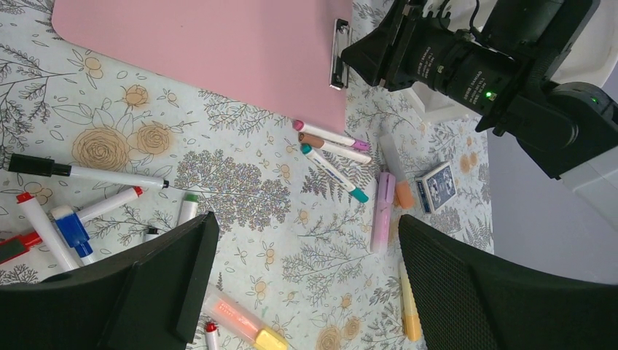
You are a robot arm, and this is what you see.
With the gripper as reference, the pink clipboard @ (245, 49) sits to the left.
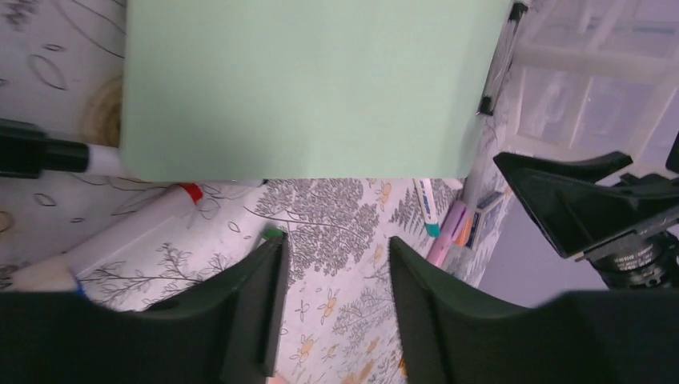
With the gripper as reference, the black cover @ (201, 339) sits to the left.
